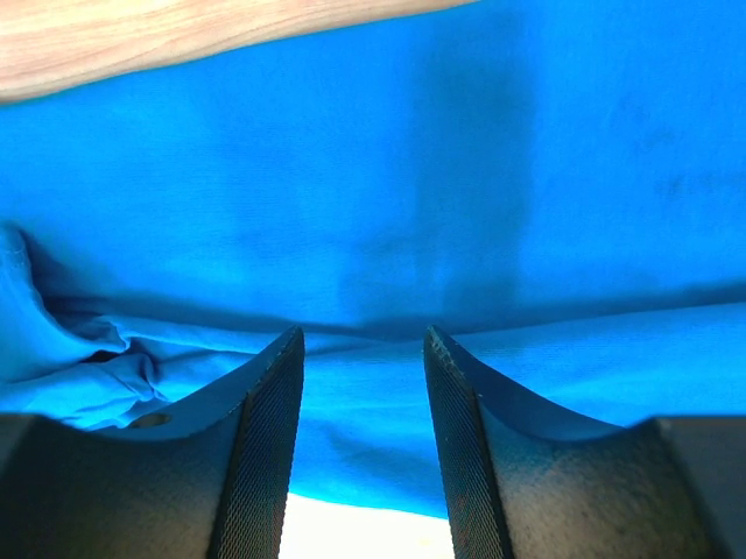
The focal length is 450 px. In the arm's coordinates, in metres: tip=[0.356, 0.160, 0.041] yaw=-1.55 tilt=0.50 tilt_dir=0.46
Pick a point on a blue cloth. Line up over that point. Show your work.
Blue cloth: at (508, 174)
Spot straight below the gripper: (375, 315)
Gap right in the picture: about 0.041 m
Gap up in the picture: about 0.052 m
Picture right, in the arm's axes = (cos(yaw), sin(yaw)) = (cos(-1.55), sin(-1.55)) = (0.021, -1.000)
Picture up, in the arm's axes = (-sin(yaw), cos(yaw)) = (1.000, 0.021)
Move = gap right * picture right + gap up * picture up = 0.041 * (0.021, -1.000) + 0.052 * (1.000, 0.021) = (0.053, -0.040) m
New position = tip + move = (0.356, 0.160) + (0.053, -0.040) = (0.409, 0.120) m
Length of the move = sqrt(0.053^2 + (-0.040)^2) = 0.066 m
Lined up already (within 0.02 m)? 0.066 >= 0.02, so no
